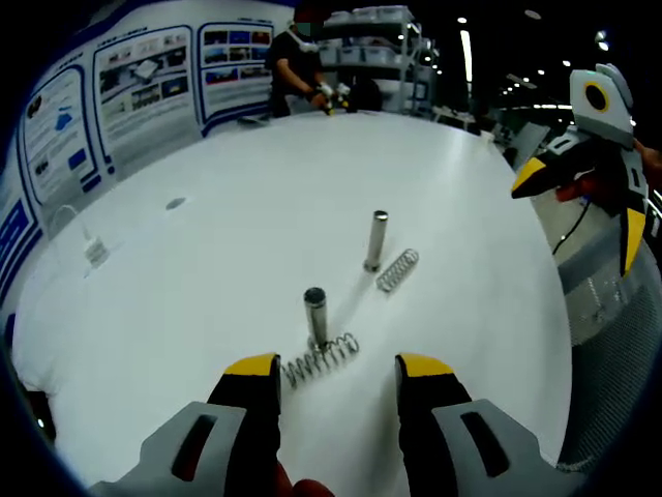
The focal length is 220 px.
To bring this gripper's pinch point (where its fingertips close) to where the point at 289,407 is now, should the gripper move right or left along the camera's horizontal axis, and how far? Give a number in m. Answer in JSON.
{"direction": "left", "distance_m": 0.032}

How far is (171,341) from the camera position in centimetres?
13.5

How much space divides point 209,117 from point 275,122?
131.3 cm

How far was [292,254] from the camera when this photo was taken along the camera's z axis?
0.215 meters

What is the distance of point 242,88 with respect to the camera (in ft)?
5.471

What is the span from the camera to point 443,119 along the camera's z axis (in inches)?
161.40

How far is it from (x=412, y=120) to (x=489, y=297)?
4.332ft

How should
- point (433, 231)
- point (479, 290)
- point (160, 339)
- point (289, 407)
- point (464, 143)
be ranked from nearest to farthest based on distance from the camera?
point (289, 407) → point (160, 339) → point (479, 290) → point (433, 231) → point (464, 143)

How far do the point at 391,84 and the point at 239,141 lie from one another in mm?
2467

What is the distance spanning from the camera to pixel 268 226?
250mm

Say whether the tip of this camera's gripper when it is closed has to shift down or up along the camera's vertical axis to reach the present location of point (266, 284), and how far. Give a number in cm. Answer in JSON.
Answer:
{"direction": "up", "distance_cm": 3.2}

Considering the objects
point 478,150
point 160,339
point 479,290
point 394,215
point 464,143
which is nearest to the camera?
point 160,339

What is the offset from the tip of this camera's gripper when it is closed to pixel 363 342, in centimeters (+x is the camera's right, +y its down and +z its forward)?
(1.7, 0.5, 3.3)

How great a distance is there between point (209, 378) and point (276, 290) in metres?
0.093

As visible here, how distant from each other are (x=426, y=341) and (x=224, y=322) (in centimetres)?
15.8

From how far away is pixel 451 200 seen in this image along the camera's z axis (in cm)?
31.5

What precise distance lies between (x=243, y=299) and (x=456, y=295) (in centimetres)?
18.9

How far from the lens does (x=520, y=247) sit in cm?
23.0

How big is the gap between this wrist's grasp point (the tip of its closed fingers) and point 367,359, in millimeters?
33

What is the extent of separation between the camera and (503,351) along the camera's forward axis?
130 millimetres

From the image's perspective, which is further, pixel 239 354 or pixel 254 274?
pixel 254 274

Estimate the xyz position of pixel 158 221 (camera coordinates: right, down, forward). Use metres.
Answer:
(-0.283, -0.053, 0.268)

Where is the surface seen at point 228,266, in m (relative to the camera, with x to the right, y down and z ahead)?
(-0.106, 0.013, 0.201)

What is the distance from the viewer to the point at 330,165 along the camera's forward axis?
1.326ft

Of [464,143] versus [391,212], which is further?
[464,143]

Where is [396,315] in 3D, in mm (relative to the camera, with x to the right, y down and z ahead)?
(49, 49, 164)
